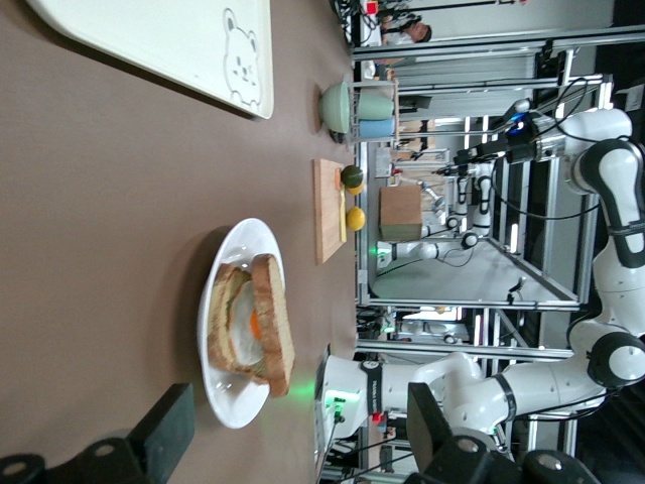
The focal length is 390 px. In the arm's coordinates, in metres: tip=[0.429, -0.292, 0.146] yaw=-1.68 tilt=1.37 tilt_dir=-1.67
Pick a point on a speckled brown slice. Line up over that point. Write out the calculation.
Speckled brown slice: at (274, 321)
Spot straight below the gripper: (9, 370)
Gap right in the picture ≈ 0.205 m
Gap up in the picture ≈ -0.029 m (measured parallel to the ground, though from here the point appears above the landing spot)
Picture right, in the arm's axes = (cos(yaw), sin(yaw)) = (cos(-1.68), sin(-1.68)) = (-0.109, -0.994)
Picture up, in the arm's axes = (-sin(yaw), cos(yaw)) = (0.994, -0.109)
Move = gap right · picture right + gap up · picture up = 0.205 · (-0.109, -0.994) + (-0.029) · (0.994, -0.109) = (-0.051, -0.201) m
Target = tip + move = (0.429, -0.292) + (-0.051, -0.201) = (0.378, -0.493) m
Length of the move = √((-0.051)² + (-0.201)²) = 0.207 m
Lined up to begin with (within 0.02 m)? 0.207 ≥ 0.02, so no
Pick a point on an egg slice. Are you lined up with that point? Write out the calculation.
Egg slice: at (240, 334)
Spot straight below the gripper: (9, 370)
Gap right in the picture ≈ 0.215 m
Gap up in the picture ≈ -0.047 m (measured parallel to the ground, though from here the point appears above the landing spot)
Picture right, in the arm's axes = (cos(yaw), sin(yaw)) = (cos(-1.68), sin(-1.68)) = (-0.109, -0.994)
Picture up, in the arm's axes = (-sin(yaw), cos(yaw)) = (0.994, -0.109)
Move = gap right · picture right + gap up · picture up = 0.215 · (-0.109, -0.994) + (-0.047) · (0.994, -0.109) = (-0.070, -0.209) m
Target = tip + move = (0.429, -0.292) + (-0.070, -0.209) = (0.359, -0.501) m
Length of the move = √((-0.070)² + (-0.209)²) = 0.220 m
Lined up (within 0.02 m)? 0.220 ≥ 0.02, so no
